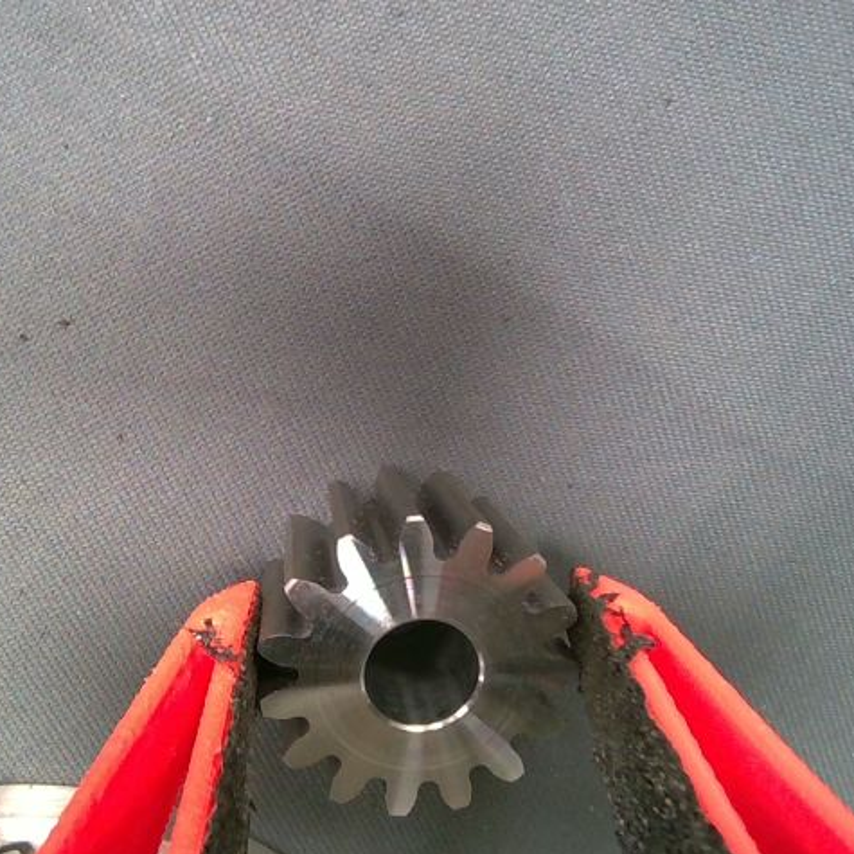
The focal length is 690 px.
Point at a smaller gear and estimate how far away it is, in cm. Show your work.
Position in the image: (403, 671)
Opposite edges: (259, 640), (563, 640)
Span in pixels = 563 - 259 = 304 px
True span ≈ 3.9 cm
Depth = focal length * true span / span in pixels = 690 * 3.9 / 304 = 8.9 cm
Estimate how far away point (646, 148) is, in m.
0.108
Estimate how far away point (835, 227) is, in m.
0.115
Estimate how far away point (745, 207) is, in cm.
11.2
